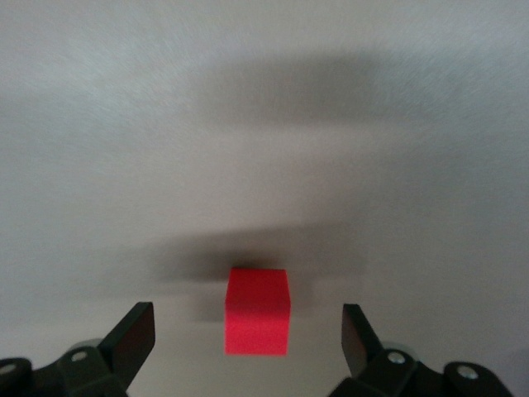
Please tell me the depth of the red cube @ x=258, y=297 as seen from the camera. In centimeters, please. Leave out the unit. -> 16.7
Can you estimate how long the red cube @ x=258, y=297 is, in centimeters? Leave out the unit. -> 4.5
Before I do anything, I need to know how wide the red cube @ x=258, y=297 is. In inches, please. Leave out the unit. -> 1.3
